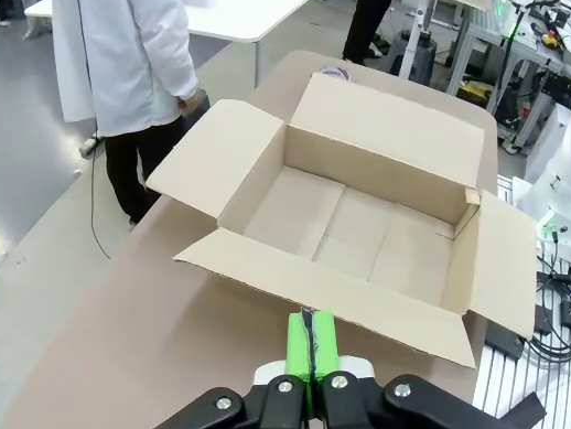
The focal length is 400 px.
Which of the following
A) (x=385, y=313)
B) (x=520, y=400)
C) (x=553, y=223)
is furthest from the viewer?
(x=553, y=223)

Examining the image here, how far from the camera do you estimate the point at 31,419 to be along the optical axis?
0.42 m

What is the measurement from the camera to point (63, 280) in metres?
1.50

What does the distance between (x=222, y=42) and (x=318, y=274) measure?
2.84 metres

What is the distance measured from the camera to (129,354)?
0.51 m

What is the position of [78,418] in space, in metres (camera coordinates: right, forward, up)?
(-0.277, 0.436, -0.272)

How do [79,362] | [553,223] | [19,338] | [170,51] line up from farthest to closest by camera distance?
[19,338] → [170,51] → [553,223] → [79,362]

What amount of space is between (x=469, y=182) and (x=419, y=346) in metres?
0.36

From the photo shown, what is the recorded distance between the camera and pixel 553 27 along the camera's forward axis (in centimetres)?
189.2

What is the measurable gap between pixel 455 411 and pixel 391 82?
1.03 meters

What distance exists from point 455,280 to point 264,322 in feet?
0.97

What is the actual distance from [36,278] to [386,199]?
1.52 metres

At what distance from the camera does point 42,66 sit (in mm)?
2579

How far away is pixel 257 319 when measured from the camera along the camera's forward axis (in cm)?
55.9

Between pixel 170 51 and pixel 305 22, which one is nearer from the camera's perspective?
pixel 170 51

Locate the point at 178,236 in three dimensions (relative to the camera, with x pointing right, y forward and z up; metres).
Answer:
(-0.176, 0.638, -0.036)

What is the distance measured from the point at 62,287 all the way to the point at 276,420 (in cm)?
170.2

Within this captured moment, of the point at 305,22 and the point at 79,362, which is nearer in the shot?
the point at 79,362

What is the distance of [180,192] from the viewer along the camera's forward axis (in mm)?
546

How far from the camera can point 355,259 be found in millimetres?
634

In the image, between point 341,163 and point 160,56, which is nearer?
point 341,163

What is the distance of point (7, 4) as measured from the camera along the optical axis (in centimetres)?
319.6

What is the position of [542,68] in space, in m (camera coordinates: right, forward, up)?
(1.550, 1.945, 0.885)
